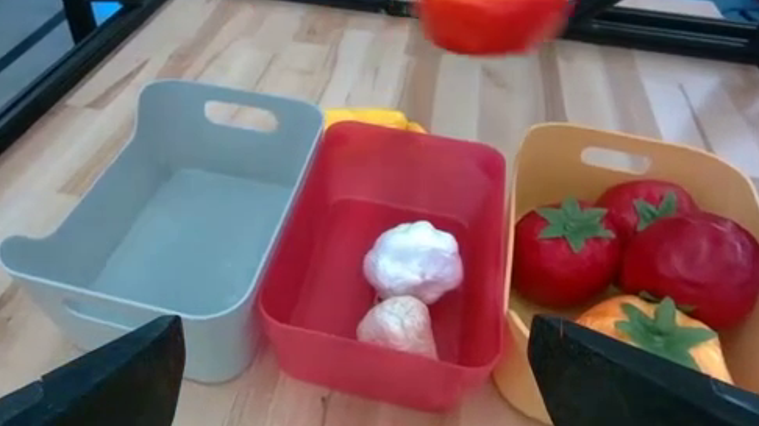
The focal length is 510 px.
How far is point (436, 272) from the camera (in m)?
0.31
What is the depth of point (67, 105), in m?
0.48
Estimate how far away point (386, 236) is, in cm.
31.9
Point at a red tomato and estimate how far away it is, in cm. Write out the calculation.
Location: (567, 245)
Edge pixels: (566, 202), (566, 306)
Size in pixels = 306 - 202 = 104 px
Physical size ≈ 6.6 cm
Depth = focal length × physical size / size in pixels = 510 × 6.6 / 104 = 32.4 cm
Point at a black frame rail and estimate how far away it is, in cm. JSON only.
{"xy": [606, 24], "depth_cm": 61.2}
